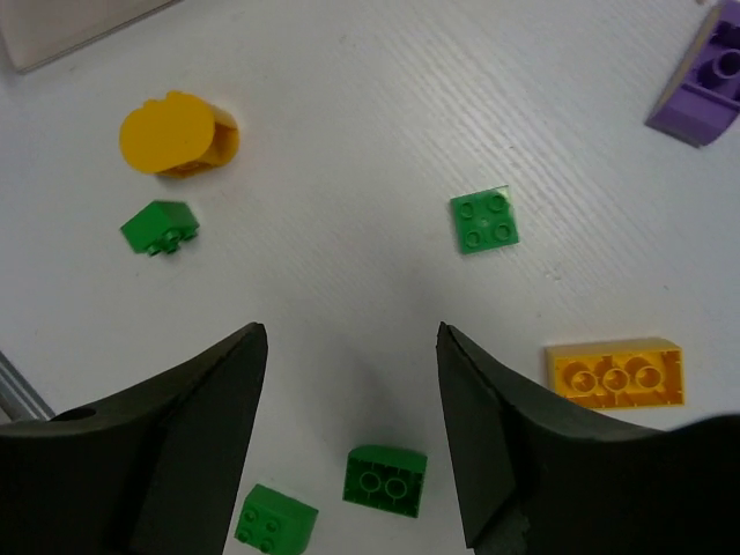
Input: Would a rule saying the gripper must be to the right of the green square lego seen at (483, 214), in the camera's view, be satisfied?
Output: no
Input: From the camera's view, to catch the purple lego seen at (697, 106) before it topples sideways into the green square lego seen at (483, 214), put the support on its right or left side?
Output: left
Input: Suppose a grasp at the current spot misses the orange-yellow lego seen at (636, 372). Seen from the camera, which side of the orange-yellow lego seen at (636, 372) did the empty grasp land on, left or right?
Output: left
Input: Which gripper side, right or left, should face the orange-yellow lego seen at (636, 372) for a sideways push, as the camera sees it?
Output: right
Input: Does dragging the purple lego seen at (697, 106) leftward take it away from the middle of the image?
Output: no
